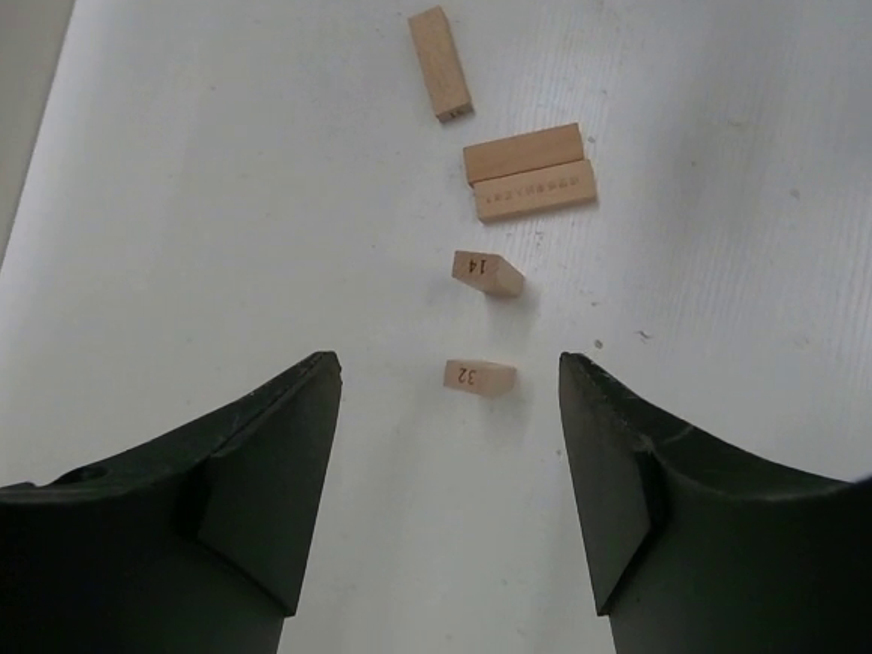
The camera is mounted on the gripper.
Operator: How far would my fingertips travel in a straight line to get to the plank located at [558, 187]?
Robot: approximately 23.8 cm
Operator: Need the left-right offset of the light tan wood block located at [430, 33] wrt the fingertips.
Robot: left by 1.8 cm
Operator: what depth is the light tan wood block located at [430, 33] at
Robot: approximately 39.5 cm
